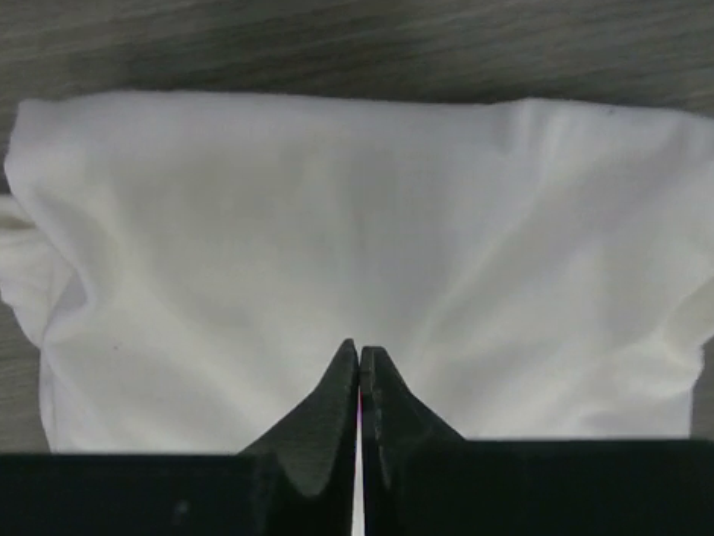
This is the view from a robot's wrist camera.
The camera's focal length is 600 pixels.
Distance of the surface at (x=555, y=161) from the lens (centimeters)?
about 17.7 cm
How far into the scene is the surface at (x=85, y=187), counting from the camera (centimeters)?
about 17.2 cm
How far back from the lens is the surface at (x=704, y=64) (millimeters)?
about 188 mm
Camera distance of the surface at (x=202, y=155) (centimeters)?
about 17.3 cm
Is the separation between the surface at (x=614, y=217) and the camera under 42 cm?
yes
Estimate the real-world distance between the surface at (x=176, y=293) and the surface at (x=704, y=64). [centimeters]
about 18.3 cm
